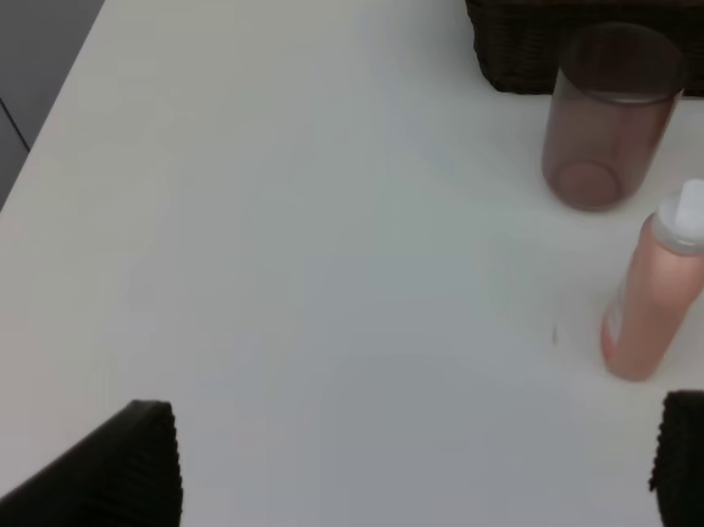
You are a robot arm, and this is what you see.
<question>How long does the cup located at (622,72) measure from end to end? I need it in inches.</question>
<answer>~4.4 in</answer>
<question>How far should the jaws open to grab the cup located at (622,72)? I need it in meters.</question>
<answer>~0.062 m</answer>
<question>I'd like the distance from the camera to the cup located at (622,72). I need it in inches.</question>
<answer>~15.7 in</answer>
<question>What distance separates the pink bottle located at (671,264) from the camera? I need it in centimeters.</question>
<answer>~32.9 cm</answer>
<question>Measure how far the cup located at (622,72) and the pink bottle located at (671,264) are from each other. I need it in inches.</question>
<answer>~4.8 in</answer>
